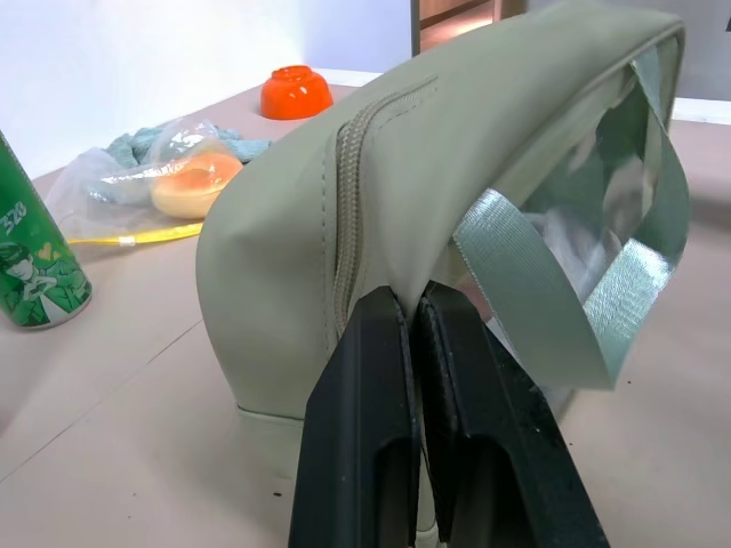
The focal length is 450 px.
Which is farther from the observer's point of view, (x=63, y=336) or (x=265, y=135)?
(x=265, y=135)

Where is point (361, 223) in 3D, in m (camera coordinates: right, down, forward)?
(-0.001, -0.012, 0.103)

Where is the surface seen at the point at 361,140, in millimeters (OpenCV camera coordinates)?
(-1, -31, 104)

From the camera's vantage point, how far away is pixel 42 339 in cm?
30.3

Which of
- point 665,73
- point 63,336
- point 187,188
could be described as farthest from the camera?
point 187,188

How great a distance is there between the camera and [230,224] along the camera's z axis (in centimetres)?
11.7

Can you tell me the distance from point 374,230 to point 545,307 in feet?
0.175

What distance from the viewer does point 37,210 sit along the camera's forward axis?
0.943ft

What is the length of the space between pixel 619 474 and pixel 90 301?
1.148 ft

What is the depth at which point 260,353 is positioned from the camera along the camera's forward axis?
0.128m

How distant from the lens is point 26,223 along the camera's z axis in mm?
281

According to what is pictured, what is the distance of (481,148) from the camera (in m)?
0.104

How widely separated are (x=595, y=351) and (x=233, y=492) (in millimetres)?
168

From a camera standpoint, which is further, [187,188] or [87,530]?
[187,188]

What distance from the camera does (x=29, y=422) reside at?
0.819ft

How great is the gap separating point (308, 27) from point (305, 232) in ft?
2.778

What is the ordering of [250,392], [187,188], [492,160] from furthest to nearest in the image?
[187,188] → [250,392] → [492,160]

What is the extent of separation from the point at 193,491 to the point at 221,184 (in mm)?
266

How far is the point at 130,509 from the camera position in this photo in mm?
204

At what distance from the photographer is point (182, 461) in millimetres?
221

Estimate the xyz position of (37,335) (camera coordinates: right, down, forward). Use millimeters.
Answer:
(-225, 42, 307)

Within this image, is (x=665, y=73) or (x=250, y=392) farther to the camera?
(x=665, y=73)

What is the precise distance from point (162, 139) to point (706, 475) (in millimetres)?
460
